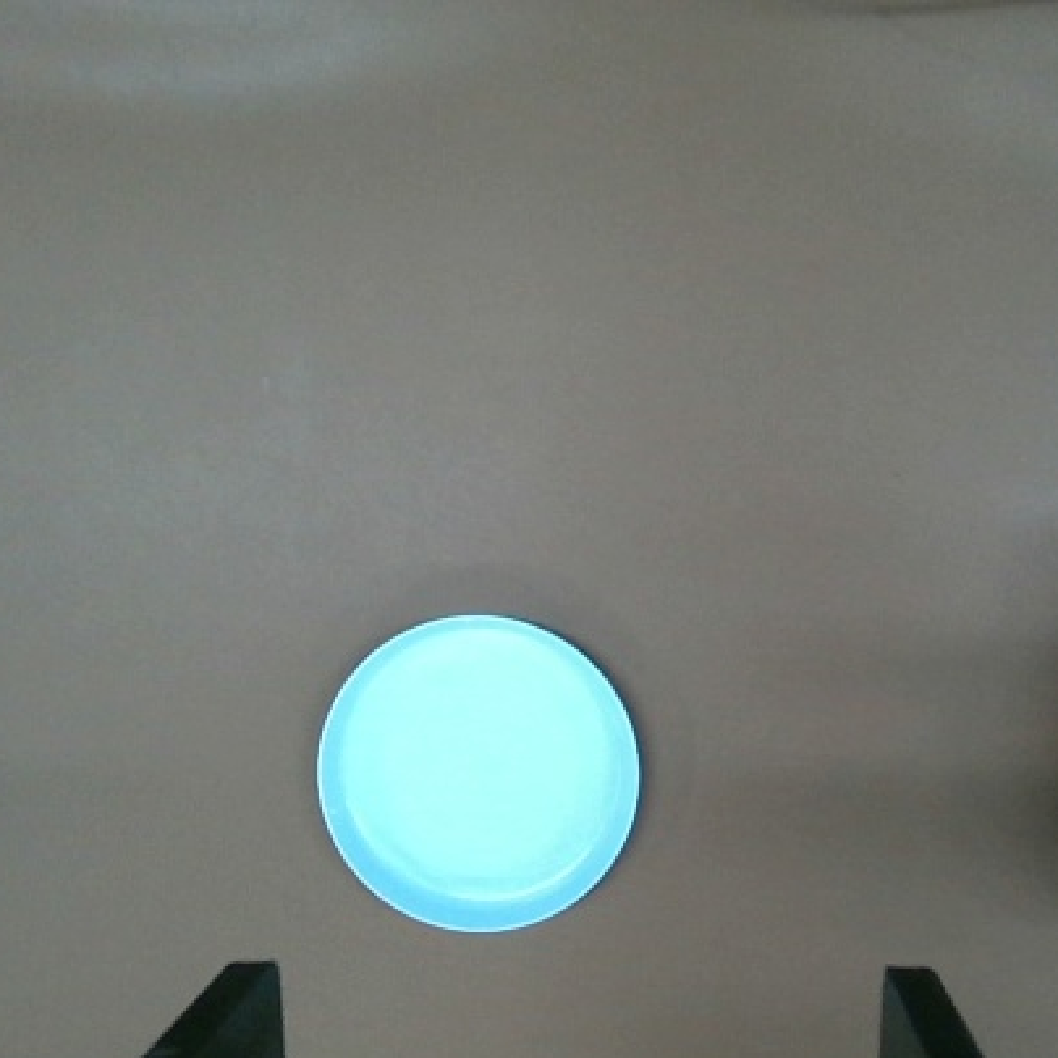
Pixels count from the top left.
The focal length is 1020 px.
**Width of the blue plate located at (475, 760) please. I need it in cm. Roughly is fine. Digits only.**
19

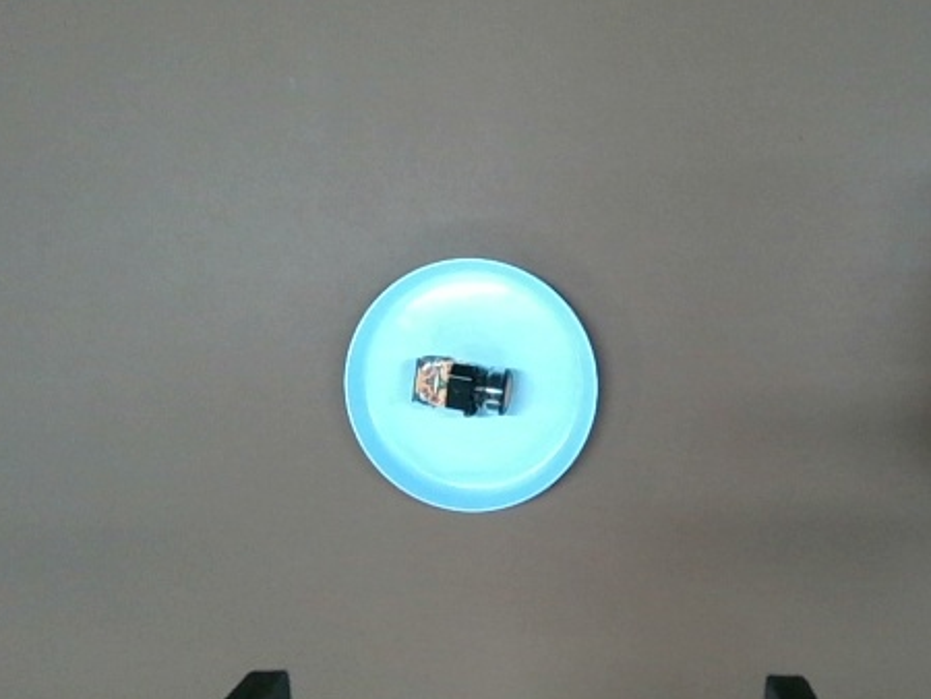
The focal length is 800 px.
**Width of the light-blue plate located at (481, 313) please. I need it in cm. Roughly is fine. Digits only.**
19

